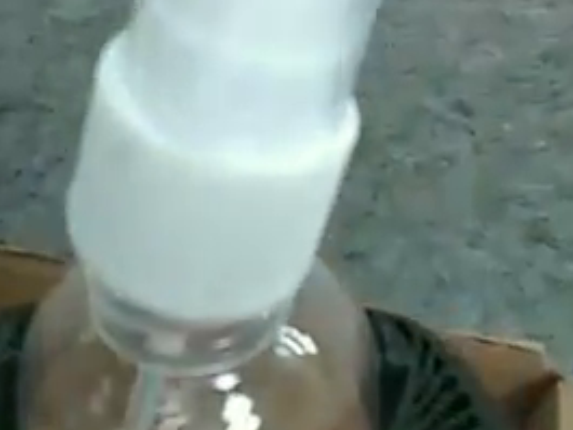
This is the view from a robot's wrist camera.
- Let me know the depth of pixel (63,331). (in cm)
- Roughly 10.6 cm
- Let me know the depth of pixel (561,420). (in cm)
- Roughly 16.6 cm
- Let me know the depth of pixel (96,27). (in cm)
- Roughly 27.2 cm
